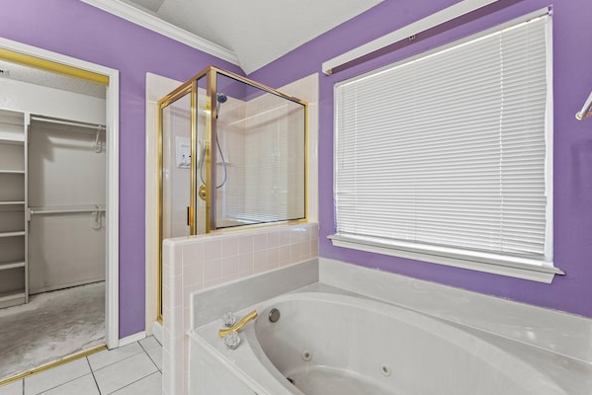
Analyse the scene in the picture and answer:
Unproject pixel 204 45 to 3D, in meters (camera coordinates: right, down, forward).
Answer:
(-0.83, -1.37, 2.36)

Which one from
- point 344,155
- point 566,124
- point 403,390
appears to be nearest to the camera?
point 566,124

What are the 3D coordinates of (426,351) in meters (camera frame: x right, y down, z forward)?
(0.63, 0.73, 1.19)

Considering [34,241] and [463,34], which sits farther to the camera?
[34,241]

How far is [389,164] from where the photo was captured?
5.22 ft

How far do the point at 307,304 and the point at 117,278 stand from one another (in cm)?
143

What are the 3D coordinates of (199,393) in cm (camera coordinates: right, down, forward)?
(-45, 92, 119)

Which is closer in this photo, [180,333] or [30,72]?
[180,333]

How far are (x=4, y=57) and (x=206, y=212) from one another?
4.87 ft

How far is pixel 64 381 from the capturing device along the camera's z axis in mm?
1535

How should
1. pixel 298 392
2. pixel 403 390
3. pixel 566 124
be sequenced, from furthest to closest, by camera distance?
pixel 403 390, pixel 566 124, pixel 298 392

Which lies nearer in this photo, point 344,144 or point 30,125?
point 344,144

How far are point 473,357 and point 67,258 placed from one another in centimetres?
405

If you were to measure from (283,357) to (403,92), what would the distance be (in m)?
1.69

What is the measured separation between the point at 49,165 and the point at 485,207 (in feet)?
13.9

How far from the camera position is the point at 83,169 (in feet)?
10.7

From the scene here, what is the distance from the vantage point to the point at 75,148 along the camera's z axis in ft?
10.5

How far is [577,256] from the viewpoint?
100 centimetres

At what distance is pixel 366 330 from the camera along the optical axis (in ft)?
4.59

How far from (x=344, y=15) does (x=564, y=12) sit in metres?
1.20

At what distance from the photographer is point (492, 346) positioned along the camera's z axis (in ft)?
3.37

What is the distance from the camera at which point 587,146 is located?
3.22 ft

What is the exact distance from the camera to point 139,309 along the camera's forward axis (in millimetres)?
2017
